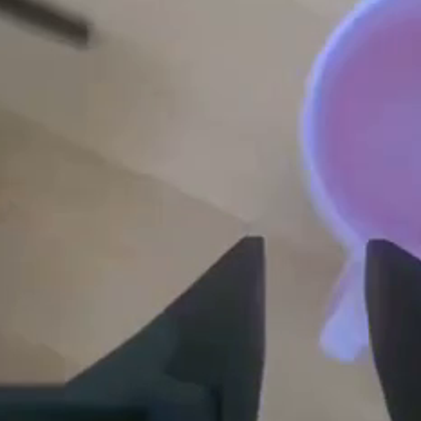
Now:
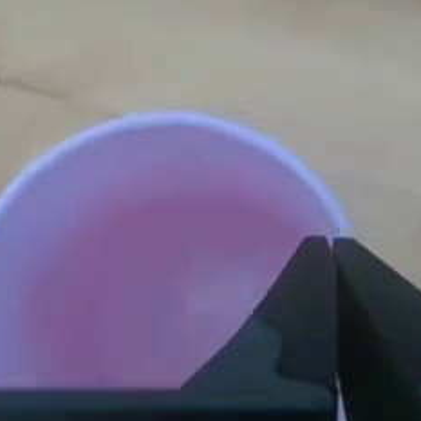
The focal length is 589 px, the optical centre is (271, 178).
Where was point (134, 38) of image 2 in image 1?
out of view
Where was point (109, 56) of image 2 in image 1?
out of view
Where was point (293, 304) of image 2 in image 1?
on the gripper
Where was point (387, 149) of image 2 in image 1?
out of view
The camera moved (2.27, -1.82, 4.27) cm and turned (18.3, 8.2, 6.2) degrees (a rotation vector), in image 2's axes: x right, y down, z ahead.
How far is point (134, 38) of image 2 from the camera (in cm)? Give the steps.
In image 1: out of view, so can't triangulate
Depth: about 25.7 cm
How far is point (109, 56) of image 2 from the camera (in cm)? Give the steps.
In image 1: out of view, so can't triangulate
Depth: about 25.4 cm
